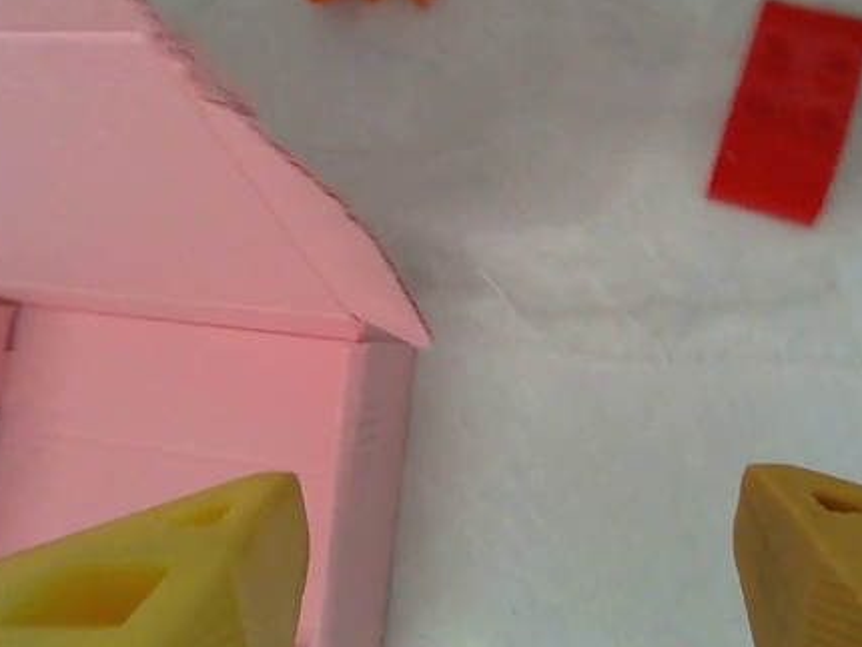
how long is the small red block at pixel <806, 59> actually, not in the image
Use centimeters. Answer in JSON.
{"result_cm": 5.9}
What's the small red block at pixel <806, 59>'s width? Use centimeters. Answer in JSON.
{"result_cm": 3.0}
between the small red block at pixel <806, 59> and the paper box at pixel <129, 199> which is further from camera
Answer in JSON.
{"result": "small red block"}
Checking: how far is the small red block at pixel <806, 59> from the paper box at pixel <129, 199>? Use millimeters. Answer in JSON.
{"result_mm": 172}
